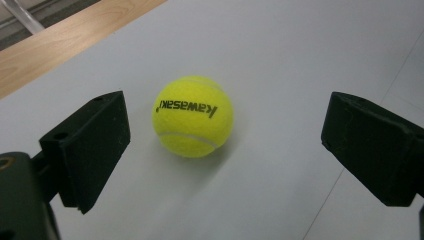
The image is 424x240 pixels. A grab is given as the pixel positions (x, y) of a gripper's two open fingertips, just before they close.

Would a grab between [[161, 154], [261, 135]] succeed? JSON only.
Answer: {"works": false, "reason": "slips"}

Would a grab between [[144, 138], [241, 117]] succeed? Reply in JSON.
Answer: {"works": true}

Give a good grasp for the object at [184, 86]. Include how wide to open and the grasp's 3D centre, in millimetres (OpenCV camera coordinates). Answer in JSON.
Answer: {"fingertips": [[139, 125], [244, 118]], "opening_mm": 86, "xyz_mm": [-15, 1, 178]}

